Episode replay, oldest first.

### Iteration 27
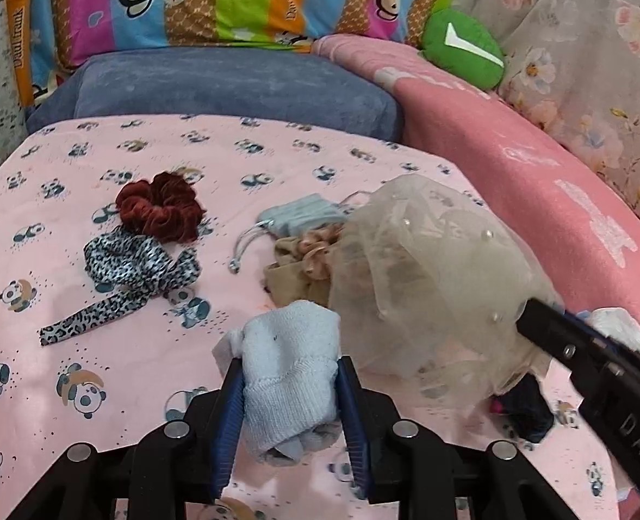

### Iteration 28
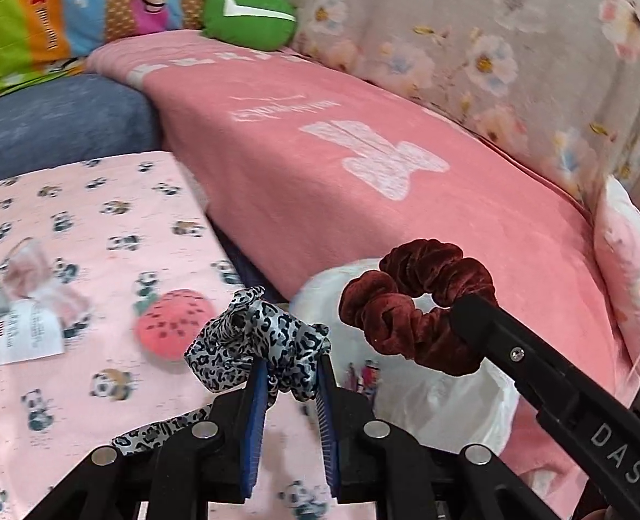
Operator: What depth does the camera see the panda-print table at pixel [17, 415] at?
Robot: 15.8 cm
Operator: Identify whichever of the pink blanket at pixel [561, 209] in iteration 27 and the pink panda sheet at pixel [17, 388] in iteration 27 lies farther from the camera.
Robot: The pink blanket
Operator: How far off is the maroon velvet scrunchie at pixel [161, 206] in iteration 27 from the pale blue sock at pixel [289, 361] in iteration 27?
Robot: 18.9 cm
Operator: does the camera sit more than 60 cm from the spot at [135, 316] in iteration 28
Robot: No
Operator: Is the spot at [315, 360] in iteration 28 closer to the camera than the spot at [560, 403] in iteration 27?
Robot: Yes
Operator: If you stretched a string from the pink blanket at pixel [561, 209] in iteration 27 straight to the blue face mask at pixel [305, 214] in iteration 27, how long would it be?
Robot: 46.5 cm
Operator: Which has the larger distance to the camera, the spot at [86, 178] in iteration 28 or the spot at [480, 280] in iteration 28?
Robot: The spot at [86, 178] in iteration 28
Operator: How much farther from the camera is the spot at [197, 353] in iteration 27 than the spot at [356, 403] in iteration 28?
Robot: 10.4 cm
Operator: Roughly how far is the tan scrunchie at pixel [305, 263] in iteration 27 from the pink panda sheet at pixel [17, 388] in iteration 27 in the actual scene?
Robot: 20.8 cm
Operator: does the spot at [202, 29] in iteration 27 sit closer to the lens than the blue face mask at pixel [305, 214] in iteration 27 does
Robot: No
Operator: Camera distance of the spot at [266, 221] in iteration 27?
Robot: 27.7 cm
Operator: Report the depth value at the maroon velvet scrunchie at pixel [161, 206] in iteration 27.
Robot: 24.0 cm
